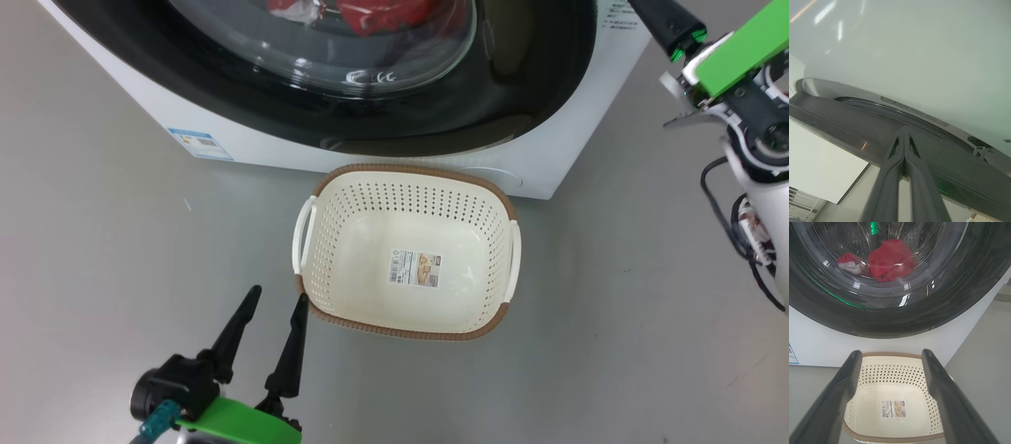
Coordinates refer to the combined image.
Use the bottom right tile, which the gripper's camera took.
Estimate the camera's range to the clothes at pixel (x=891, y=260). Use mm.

Roughly 386 millimetres.

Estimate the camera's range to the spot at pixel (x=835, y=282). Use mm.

Roughly 321 millimetres.

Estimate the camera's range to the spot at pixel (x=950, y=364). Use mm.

Roughly 690 millimetres.

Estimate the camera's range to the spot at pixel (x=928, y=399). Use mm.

Roughly 512 millimetres.

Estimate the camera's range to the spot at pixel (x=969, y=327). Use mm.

Roughly 451 millimetres.

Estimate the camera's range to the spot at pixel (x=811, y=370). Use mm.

Roughly 520 millimetres.

